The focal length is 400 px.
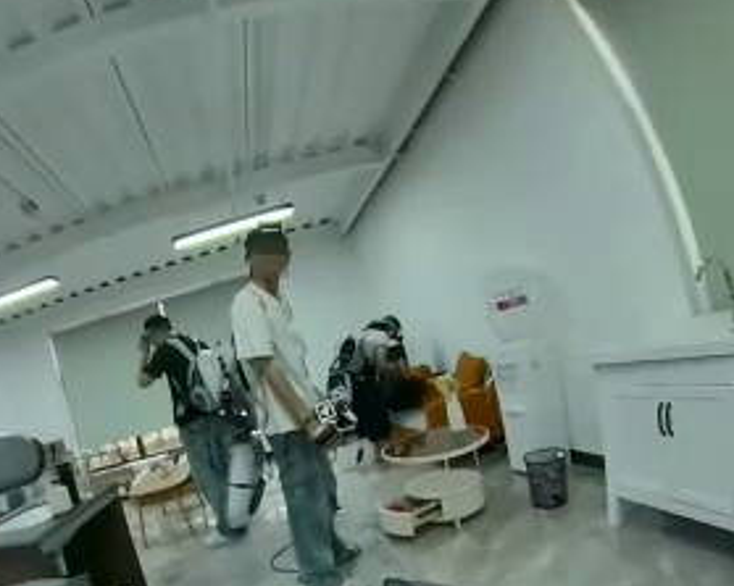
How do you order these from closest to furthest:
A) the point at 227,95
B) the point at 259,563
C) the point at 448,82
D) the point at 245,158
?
the point at 259,563
the point at 227,95
the point at 448,82
the point at 245,158

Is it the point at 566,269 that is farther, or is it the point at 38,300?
the point at 38,300

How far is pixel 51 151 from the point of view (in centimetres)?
208.3

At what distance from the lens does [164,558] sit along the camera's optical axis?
196.7 centimetres

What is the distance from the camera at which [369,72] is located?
9.387 feet

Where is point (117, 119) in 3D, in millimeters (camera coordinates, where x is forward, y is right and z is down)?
(2190, -1469, -1192)

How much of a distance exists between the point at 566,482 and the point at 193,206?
3340 millimetres

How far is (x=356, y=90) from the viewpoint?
118.92 inches

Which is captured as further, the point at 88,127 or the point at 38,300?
the point at 38,300

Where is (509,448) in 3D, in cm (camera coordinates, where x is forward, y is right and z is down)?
(254.7, 96.9, 95.7)

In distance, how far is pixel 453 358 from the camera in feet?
12.18

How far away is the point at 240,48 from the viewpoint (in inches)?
85.64

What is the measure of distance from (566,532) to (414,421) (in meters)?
1.69

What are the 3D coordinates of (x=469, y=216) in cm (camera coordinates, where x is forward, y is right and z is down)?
(316.0, 76.6, -57.2)

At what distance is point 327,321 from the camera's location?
491.3 cm

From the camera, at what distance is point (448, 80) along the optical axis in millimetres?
2955

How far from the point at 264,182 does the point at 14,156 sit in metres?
2.03

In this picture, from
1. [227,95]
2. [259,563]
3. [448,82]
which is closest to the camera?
[259,563]

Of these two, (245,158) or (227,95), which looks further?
(245,158)

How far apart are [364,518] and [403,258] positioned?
2.68 m

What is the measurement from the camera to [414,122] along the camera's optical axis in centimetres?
324.2

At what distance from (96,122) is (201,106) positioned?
689 mm

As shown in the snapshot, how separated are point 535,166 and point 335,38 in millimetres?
1388
